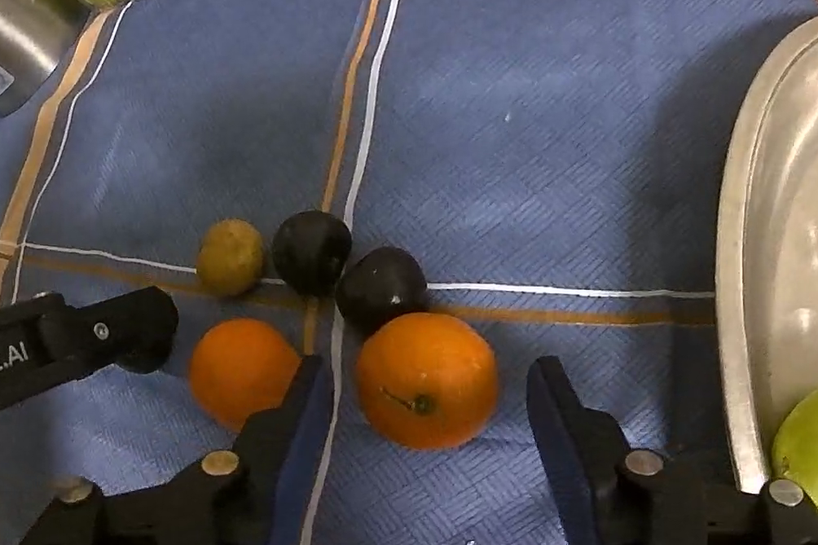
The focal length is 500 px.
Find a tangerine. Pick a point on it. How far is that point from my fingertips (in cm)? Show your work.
Where the fingertips would meet: at (429, 377), depth: about 12.9 cm
Tangerine: at (425, 373), depth: about 11.5 cm
Ahead = object depth - fingertip depth = 11.5 - 12.9 = -1.4 cm
Right of the fingertips: about -0.1 cm
Down from the fingertips: about -0.5 cm
Straight-line distance = sqrt(ahead^2 + right^2 + down^2) = sqrt((-1.4)^2 + (-0.1)^2 + (-0.5)^2) = 1.5 cm
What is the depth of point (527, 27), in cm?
17.8
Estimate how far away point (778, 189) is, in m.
0.125
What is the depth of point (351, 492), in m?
0.133
